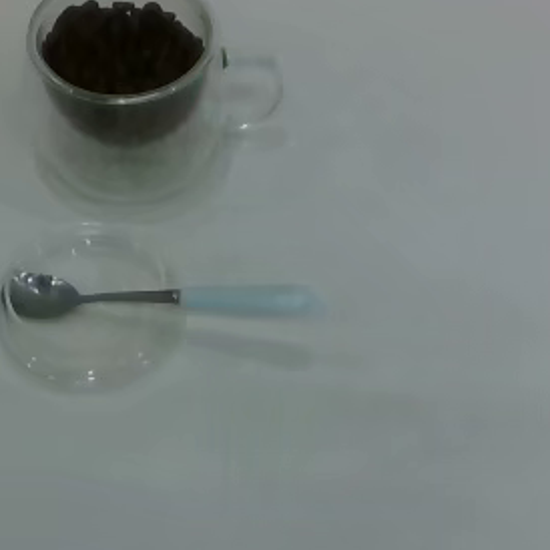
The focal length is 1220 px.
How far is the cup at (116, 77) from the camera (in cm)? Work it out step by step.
Real size: about 11.3 cm
Edge pixels: (34, 10), (212, 157)
Size in pixels = sqrt((212 - 34)^2 + (157 - 10)^2) = 231 px
Distance from the camera = focal length * real size / size in pixels = 1220 * 11.3 / 231 = 59.7 cm
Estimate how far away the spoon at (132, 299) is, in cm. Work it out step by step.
Real size: about 14.6 cm
Edge pixels: (2, 293), (315, 309)
Size in pixels = sqrt((315 - 2)^2 + (309 - 293)^2) = 313 px
Distance from the camera = focal length * real size / size in pixels = 1220 * 14.6 / 313 = 56.9 cm
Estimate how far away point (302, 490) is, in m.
0.518
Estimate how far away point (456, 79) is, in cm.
63.7
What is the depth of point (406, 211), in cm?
59.3
